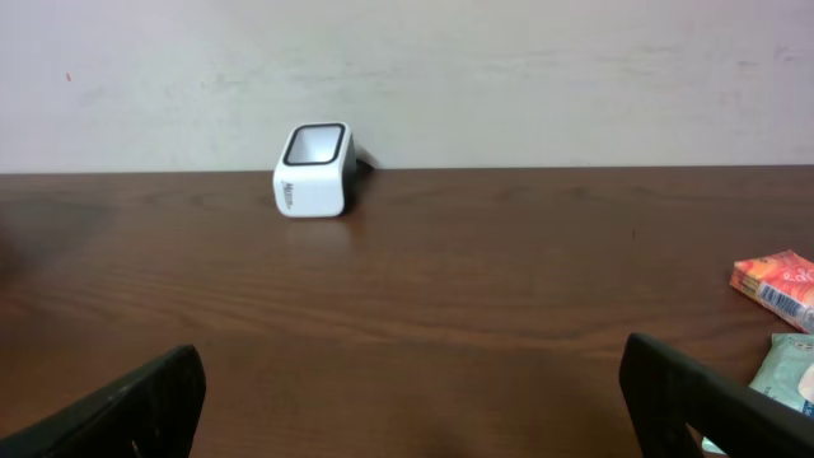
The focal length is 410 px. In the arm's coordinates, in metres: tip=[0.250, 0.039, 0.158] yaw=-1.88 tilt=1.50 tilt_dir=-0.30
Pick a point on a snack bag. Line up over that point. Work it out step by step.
Snack bag: at (772, 279)
Where the gripper would land: below the picture
Offset right in the picture ≈ 0.279 m
Offset up in the picture ≈ 0.204 m
Picture right, in the arm's axes = (cos(yaw), sin(yaw)) = (cos(-1.88), sin(-1.88)) = (-0.304, -0.953)
Picture up, in the arm's axes = (-sin(yaw), cos(yaw)) = (0.953, -0.304)
Move = offset right * picture right + offset up * picture up = 0.279 * (-0.304, -0.953) + 0.204 * (0.953, -0.304) = (0.110, -0.328) m
Goal = tip + move = (0.250, 0.039) + (0.110, -0.328) = (0.360, -0.289) m
Length of the move = sqrt(0.110^2 + (-0.328)^2) = 0.346 m
Already lined up (within 0.02 m)? 0.346 >= 0.02, so no
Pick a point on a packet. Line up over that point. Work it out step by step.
Packet: at (781, 381)
Where the gripper would land: below the picture
Offset right in the picture ≈ 0.218 m
Offset up in the picture ≈ 0.113 m
Picture right, in the arm's axes = (cos(yaw), sin(yaw)) = (cos(-1.88), sin(-1.88)) = (-0.304, -0.953)
Picture up, in the arm's axes = (-sin(yaw), cos(yaw)) = (0.953, -0.304)
Move = offset right * picture right + offset up * picture up = 0.218 * (-0.304, -0.953) + 0.113 * (0.953, -0.304) = (0.041, -0.242) m
Goal = tip + move = (0.250, 0.039) + (0.041, -0.242) = (0.291, -0.203) m
Length of the move = sqrt(0.041^2 + (-0.242)^2) = 0.245 m
Already lined up (within 0.02 m)? 0.245 >= 0.02, so no
